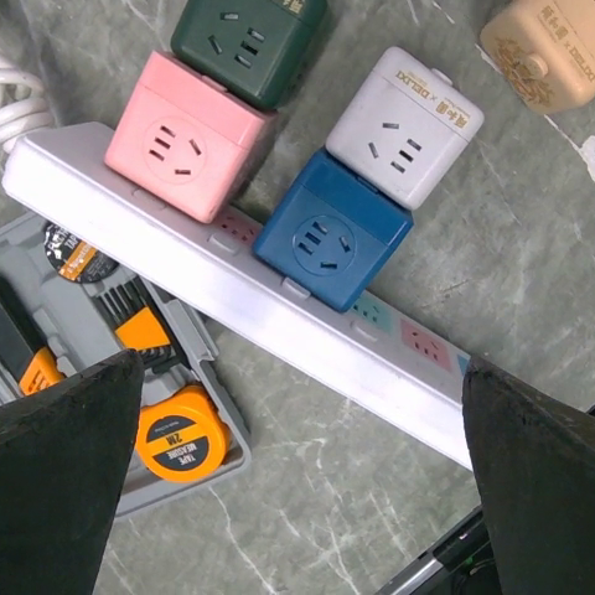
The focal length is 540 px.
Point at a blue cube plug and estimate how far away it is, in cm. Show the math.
Position in the image: (331, 236)
Edges: (297, 282), (367, 184)
Apparent size = sqrt((367 - 297)**2 + (282 - 184)**2) = 120 px
Actual size ~ 5.9 cm
Distance from the camera = focal length * actual size / apparent size = 540 * 5.9 / 120 = 26.6 cm
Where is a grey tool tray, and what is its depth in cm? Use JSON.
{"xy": [6, 254], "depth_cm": 33.2}
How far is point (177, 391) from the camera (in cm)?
34.2
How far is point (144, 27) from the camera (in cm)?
29.5
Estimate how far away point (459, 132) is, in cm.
24.9
